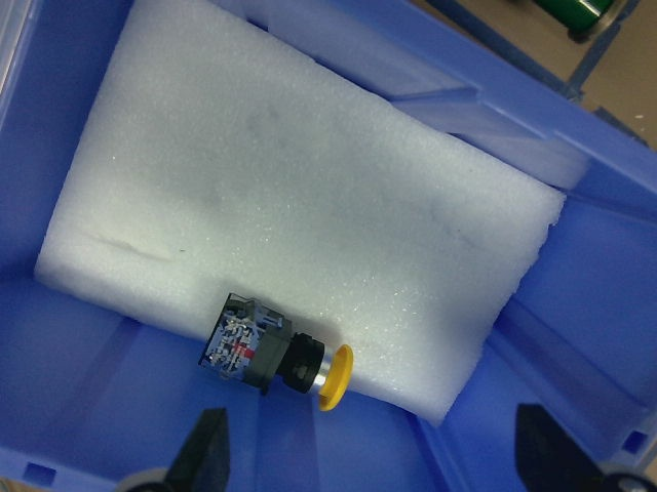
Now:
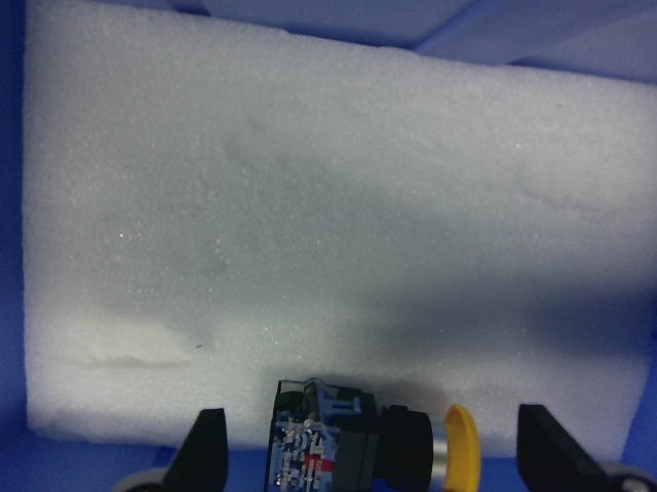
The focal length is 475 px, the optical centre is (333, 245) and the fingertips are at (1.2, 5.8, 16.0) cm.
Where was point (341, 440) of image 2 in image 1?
[263, 339]
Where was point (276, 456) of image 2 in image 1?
[217, 337]
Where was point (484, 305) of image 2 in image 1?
[383, 284]
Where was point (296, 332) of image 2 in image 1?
[252, 263]
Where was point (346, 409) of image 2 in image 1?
[272, 322]
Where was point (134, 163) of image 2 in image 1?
[182, 109]
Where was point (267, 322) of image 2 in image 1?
[235, 249]
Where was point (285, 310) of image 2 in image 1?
[251, 245]
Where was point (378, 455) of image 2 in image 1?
[283, 359]
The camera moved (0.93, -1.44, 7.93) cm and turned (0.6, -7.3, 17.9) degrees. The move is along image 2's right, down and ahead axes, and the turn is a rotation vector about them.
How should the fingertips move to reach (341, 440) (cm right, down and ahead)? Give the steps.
Match in image 1: (263, 339)
Lens distortion: small
Without the rotation = (263, 339) rotated by (-0.6, 7.3, -17.9) degrees = (356, 351)
Disparity in y = 351 - 440 = -89 px
Pixels from centre = 351 - 245 = 106 px
Depth = (focal length * move down - pixels from centre * move ahead) / disparity = (475 * (-1.44) - 106 * 7.93) / (-89) = (-684 - 840.58) / (-89) = -1524.58 / (-89) = 17.1 cm
Right of the camera = (x - centre x) * depth / focal length = (341 - 333) * 17.1 / 475 = 0.3 cm
Down from the camera = (y - centre y) * depth / focal length = (440 - 245) * 17.1 / 475 = 7.0 cm
From the fingertips = (right, down, depth) - fingertips = (0.3, 7.0, 17.1) - (1.2, 5.8, 16.0) = (-0.9, 1.2, 1.1) cm
Would closing now pinch that exact spot? maybe
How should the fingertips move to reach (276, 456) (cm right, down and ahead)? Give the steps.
Match in image 1: (217, 337)
Lens distortion: small
Without the rotation = (217, 337) rotated by (-0.6, 7.3, -17.9) degrees = (312, 362)
Disparity in y = 362 - 456 = -94 px
Pixels from centre = 362 - 245 = 117 px
Depth = (focal length * move down - pixels from centre * move ahead) / disparity = (475 * (-1.44) - 117 * 7.93) / (-94) = (-684 - 927.81) / (-94) = -1611.81 / (-94) = 17.1 cm
Right of the camera = (x - centre x) * depth / focal length = (276 - 333) * 17.1 / 475 = -2.1 cm
Down from the camera = (y - centre y) * depth / focal length = (456 - 245) * 17.1 / 475 = 7.6 cm
From the fingertips = (right, down, depth) - fingertips = (-2.1, 7.6, 17.1) - (1.2, 5.8, 16.0) = (-3.3, 1.8, 1.1) cm
Would closing now pinch that exact spot? no
